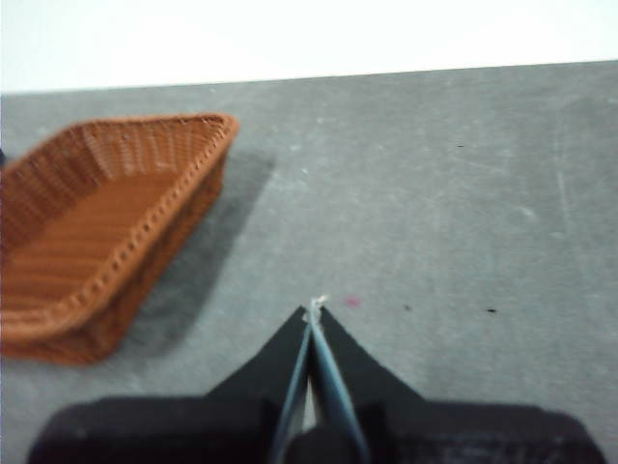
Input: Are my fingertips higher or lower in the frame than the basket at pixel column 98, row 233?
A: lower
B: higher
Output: A
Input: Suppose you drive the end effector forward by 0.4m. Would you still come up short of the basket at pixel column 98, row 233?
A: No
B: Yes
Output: A
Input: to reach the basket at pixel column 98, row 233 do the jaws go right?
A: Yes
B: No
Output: B
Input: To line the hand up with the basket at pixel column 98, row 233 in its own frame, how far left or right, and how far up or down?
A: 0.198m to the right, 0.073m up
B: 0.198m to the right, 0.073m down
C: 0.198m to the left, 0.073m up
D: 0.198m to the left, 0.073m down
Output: D
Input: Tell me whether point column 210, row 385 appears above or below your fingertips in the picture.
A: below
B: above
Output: A
